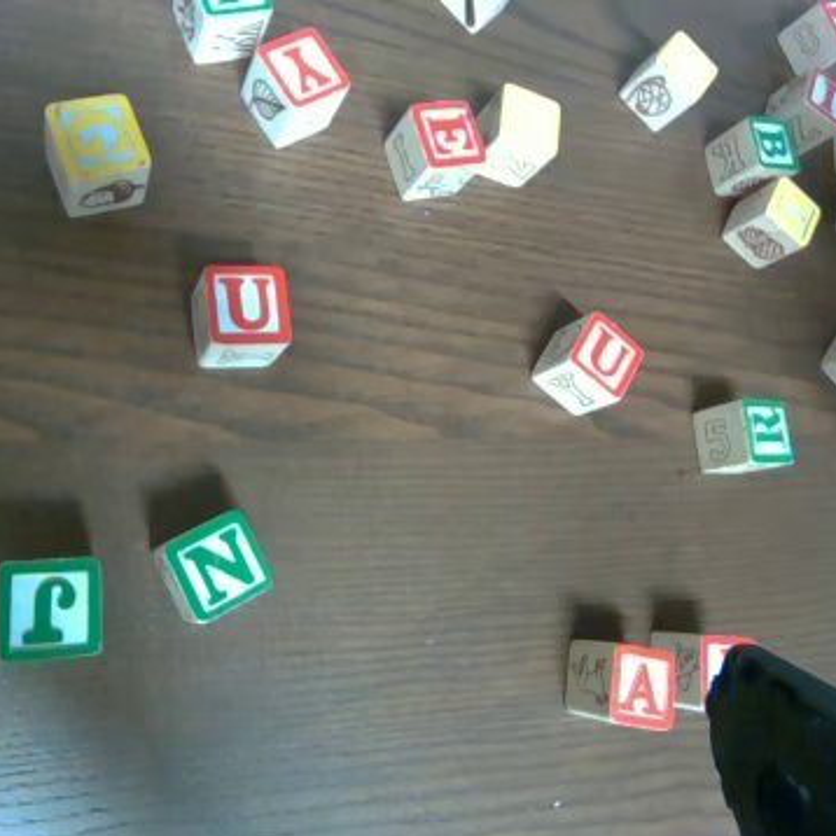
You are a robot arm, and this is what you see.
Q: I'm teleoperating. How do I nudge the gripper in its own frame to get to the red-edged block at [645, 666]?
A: 0.123 m right, then 0.147 m down, then 0.157 m forward
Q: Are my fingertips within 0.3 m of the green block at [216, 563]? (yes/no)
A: Yes
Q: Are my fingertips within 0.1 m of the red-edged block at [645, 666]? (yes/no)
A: No
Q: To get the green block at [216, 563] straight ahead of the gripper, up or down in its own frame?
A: Down
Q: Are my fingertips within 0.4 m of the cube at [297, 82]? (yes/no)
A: Yes
